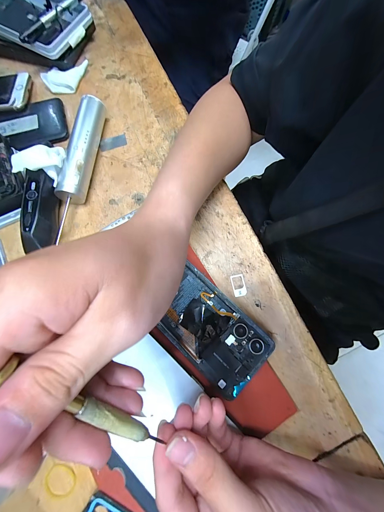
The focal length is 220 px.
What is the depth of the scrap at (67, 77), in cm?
33.1
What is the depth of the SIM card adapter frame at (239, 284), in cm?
25.5
